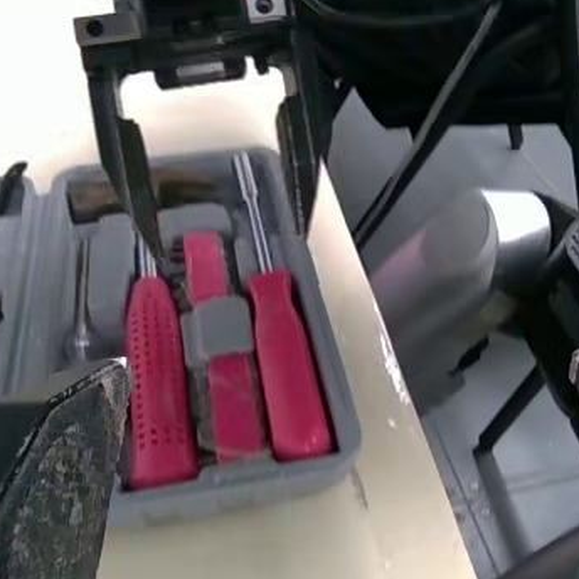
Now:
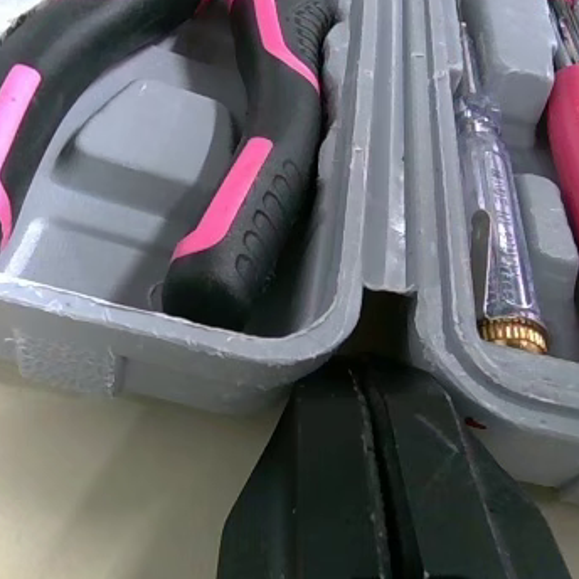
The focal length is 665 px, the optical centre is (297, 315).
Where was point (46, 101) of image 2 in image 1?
out of view
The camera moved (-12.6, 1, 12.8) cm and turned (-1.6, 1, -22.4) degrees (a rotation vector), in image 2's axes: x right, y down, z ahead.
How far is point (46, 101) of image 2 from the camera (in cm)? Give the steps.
In image 1: out of view, so can't triangulate
Depth: about 9.9 cm
